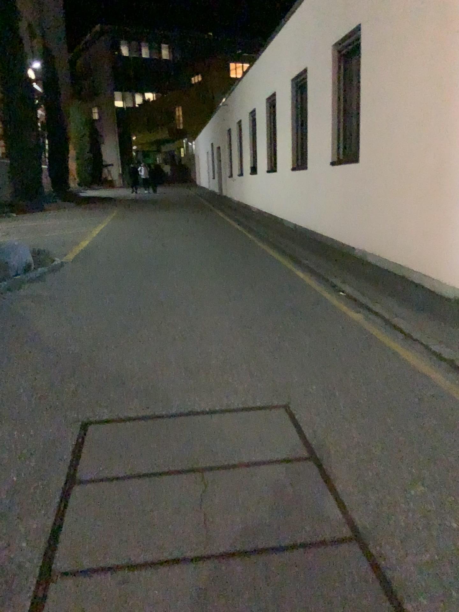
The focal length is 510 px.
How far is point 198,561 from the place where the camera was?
183 cm

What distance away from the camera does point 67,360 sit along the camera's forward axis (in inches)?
147

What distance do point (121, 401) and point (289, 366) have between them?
1.21 meters

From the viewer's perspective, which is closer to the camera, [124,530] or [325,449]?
[124,530]

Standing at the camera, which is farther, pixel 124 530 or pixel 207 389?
pixel 207 389

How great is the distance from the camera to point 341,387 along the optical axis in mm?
3246

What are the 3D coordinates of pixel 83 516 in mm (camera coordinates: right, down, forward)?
(-595, 892, 2088)

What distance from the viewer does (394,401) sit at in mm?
3041

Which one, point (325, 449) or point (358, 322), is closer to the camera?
point (325, 449)

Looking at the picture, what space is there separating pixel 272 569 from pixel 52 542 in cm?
84

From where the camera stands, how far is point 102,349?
396 centimetres

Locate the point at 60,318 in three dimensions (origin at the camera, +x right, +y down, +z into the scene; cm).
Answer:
(-158, 17, 475)

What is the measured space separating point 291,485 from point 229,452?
0.39m

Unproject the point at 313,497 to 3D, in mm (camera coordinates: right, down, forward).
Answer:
(364, 850, 2182)

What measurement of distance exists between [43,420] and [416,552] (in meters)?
2.02

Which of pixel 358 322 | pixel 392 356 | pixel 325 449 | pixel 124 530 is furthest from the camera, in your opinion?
pixel 358 322

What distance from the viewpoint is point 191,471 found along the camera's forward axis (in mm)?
2387

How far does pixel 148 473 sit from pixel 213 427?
1.66 feet

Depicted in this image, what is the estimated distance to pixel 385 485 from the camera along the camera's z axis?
7.38 feet

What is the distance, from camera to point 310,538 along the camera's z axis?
194 centimetres

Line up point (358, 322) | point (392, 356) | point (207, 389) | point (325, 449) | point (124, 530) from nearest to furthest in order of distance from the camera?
point (124, 530), point (325, 449), point (207, 389), point (392, 356), point (358, 322)

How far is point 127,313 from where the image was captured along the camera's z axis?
4.88 metres

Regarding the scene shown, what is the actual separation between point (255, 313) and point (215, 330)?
0.59 metres
